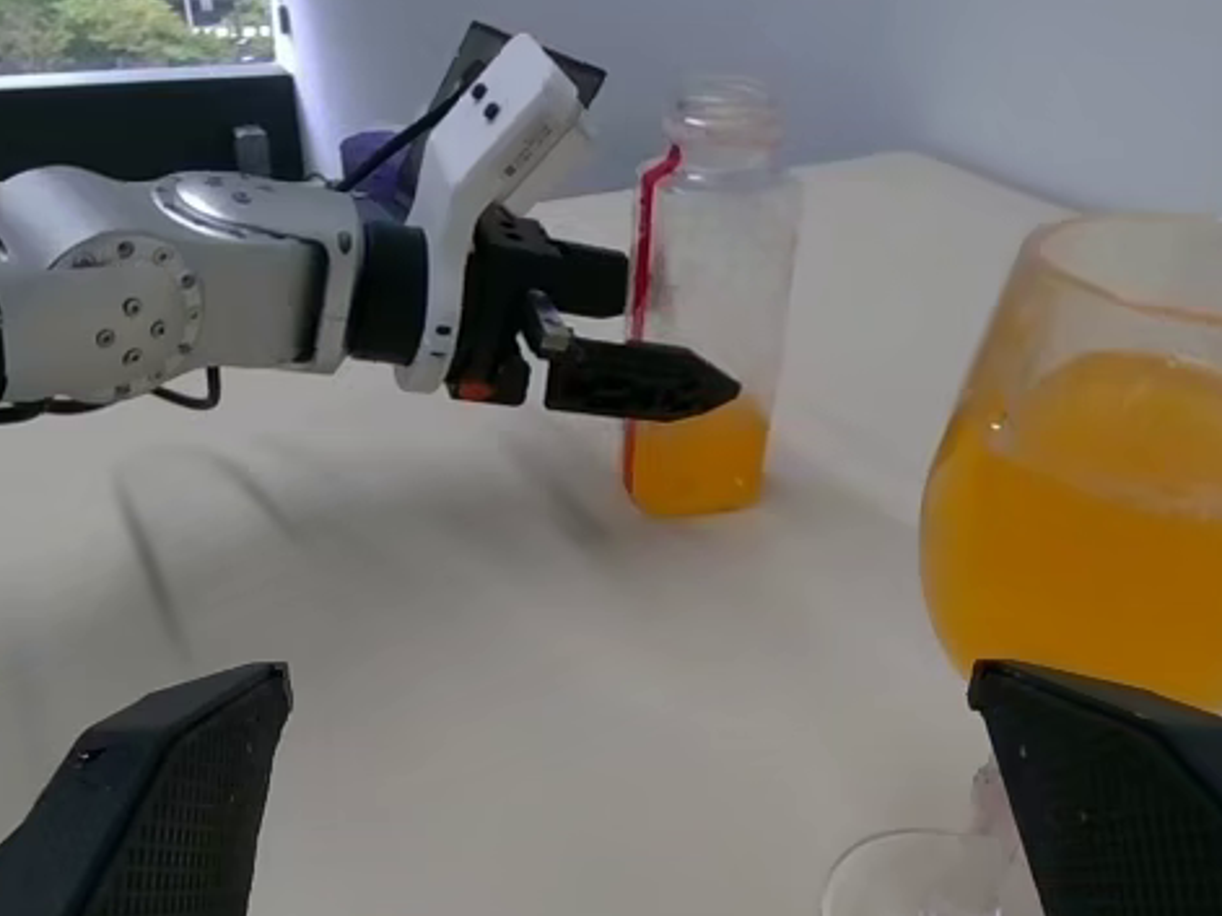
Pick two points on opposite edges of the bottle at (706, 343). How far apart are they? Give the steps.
Physical span: about 15.9 cm
Edge pixels: (692, 515), (729, 78)
Apparent span = sqrt((729 - 692)^2 + (515 - 78)^2) = 439 px
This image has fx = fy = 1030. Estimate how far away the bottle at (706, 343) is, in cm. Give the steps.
Distance = focal length * physical span / apparent span = 1030 * 15.9 / 439 = 37.3 cm
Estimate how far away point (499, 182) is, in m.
0.328
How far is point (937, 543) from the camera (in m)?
0.203
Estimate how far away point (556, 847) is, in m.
0.286
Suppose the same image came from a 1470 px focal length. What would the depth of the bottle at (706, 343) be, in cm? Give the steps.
Distance = focal length * physical span / apparent span = 1470 * 15.9 / 439 = 53.2 cm
